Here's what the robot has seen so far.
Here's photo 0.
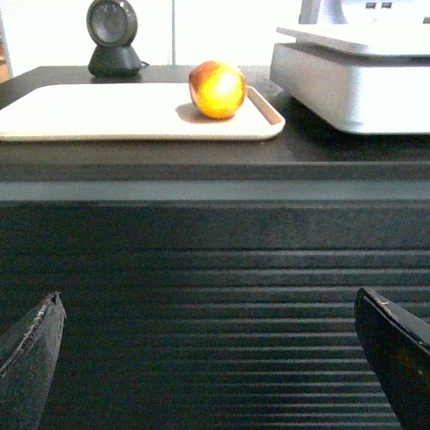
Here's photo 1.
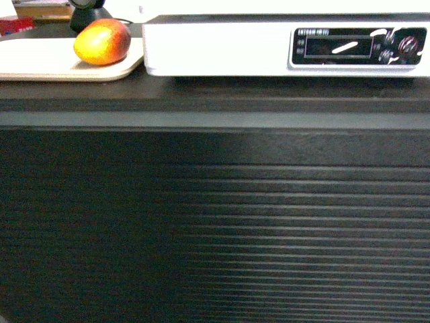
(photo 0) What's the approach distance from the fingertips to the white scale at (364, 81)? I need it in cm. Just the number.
23.8

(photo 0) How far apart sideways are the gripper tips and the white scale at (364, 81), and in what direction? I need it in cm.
14.7 right

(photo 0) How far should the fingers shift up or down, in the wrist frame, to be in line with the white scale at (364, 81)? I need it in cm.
2.0 up

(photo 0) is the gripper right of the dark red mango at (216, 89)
no

